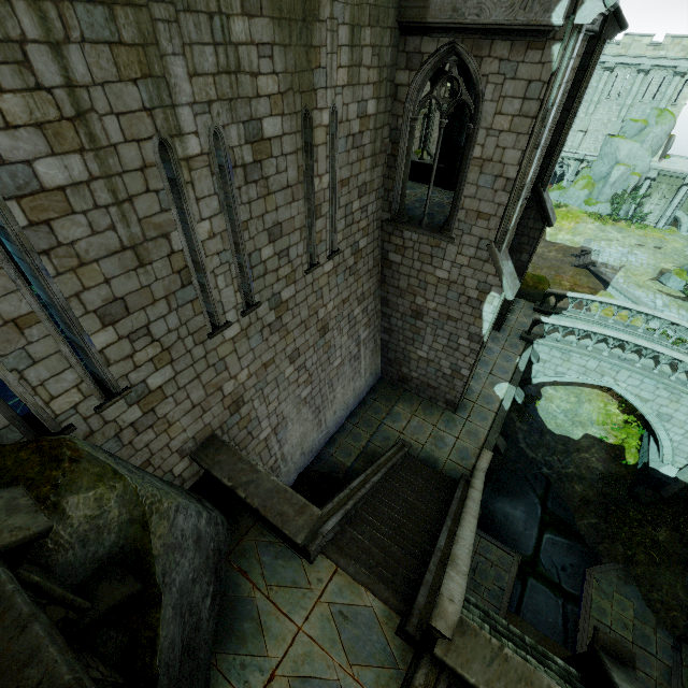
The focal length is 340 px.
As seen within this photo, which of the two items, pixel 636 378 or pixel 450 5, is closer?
pixel 450 5

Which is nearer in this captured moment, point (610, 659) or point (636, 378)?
point (610, 659)

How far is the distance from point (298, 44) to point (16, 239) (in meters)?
5.51

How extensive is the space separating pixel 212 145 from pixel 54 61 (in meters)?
2.09

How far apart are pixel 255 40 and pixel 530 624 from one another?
21.3 metres

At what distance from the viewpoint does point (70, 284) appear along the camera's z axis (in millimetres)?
4652

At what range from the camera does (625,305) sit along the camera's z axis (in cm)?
1758

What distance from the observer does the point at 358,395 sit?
572 inches

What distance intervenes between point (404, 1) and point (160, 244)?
26.0ft

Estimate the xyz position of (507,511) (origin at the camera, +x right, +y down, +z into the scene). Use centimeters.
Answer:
(862, 879, 1809)

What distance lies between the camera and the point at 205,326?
6961 mm

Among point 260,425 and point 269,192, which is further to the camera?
point 260,425

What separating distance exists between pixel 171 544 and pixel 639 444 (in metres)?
25.0

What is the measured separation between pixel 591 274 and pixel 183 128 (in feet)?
130

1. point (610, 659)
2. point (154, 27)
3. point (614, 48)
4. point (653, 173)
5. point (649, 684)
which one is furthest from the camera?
point (653, 173)

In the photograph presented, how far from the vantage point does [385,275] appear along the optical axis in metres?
12.7

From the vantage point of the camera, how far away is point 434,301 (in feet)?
39.7

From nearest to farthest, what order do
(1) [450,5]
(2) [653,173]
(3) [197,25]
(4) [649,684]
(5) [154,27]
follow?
(5) [154,27], (3) [197,25], (1) [450,5], (4) [649,684], (2) [653,173]

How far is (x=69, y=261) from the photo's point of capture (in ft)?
14.9

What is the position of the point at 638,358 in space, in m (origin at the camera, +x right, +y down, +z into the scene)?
(14.36, 0.71, 16.80)

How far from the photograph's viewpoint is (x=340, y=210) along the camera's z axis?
30.5 feet

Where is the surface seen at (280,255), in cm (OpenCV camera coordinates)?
(-148, -206, 798)

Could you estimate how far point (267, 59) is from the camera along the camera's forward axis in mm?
5742
